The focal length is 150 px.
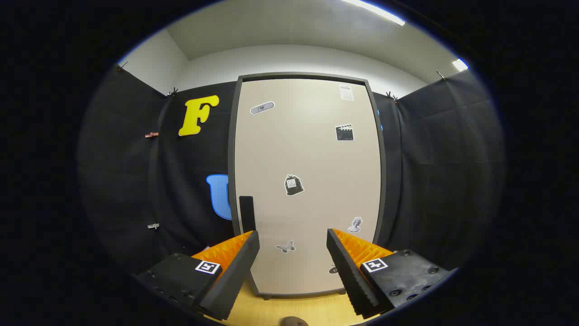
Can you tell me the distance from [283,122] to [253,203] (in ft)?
0.718

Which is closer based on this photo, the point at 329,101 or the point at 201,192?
the point at 329,101

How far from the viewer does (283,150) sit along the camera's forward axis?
1.042 ft

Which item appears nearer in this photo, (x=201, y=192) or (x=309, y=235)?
(x=309, y=235)

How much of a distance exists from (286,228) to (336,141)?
0.257 m

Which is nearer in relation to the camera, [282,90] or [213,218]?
[282,90]

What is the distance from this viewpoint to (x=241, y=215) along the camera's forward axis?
0.308m

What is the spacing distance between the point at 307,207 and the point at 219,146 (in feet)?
2.141

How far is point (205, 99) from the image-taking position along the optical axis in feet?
2.352

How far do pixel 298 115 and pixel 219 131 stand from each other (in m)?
0.605

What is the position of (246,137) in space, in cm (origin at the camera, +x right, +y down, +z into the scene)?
(-10.4, -8.0, 31.4)

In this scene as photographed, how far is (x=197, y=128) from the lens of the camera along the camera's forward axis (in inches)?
28.07

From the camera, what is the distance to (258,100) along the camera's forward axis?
0.317 meters

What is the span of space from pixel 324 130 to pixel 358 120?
97mm

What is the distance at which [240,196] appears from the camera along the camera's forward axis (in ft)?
1.014

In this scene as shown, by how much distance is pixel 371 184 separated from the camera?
324mm

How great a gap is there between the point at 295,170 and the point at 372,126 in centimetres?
23.3

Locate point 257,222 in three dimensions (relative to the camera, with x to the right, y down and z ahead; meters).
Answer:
(-0.081, 0.138, 0.310)

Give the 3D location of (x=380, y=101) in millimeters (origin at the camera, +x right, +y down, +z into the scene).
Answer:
(672, -597, 892)

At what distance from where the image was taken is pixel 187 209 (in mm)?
675

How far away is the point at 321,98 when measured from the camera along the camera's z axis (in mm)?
323
